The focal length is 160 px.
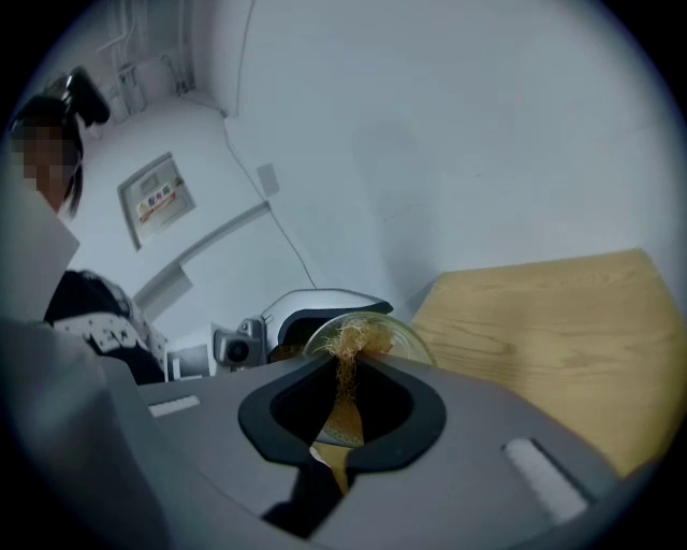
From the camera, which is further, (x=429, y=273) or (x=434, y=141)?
(x=429, y=273)

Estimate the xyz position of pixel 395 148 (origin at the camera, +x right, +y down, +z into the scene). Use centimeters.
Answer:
(14.1, -34.6, 38.9)

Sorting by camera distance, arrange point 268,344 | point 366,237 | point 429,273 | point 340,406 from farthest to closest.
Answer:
point 366,237
point 429,273
point 268,344
point 340,406

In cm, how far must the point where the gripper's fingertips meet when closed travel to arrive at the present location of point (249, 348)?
7.2

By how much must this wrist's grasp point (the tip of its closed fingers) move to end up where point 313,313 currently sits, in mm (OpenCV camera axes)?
(-18, -19, 17)

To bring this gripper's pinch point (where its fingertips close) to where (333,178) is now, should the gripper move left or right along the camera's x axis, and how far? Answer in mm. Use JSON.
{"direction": "left", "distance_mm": 46}

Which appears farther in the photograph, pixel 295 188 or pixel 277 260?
pixel 277 260

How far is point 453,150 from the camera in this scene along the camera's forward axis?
297 millimetres

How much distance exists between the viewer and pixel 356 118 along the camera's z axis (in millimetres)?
391

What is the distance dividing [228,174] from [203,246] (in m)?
0.50

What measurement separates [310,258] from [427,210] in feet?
2.59

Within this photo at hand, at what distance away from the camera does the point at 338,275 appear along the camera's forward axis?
1.02 m

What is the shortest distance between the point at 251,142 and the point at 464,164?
3.902ft

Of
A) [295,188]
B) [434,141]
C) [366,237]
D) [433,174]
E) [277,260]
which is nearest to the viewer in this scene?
[434,141]

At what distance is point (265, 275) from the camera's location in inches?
37.06

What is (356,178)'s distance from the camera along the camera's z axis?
0.54 metres

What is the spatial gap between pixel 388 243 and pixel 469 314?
393 mm

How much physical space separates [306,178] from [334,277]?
62.3 centimetres

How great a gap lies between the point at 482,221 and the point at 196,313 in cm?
138.1

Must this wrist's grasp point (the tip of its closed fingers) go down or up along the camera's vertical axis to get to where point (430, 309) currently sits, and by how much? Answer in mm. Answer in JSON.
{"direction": "down", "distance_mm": 60}

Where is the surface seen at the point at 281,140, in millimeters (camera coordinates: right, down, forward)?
(-322, -650, 653)

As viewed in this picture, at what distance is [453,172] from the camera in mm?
331

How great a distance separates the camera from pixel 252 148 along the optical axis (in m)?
0.85

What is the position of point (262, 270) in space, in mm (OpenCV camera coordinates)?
(-515, 1, 935)

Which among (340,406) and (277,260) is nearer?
(340,406)

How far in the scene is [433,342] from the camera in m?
0.33

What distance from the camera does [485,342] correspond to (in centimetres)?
24.7
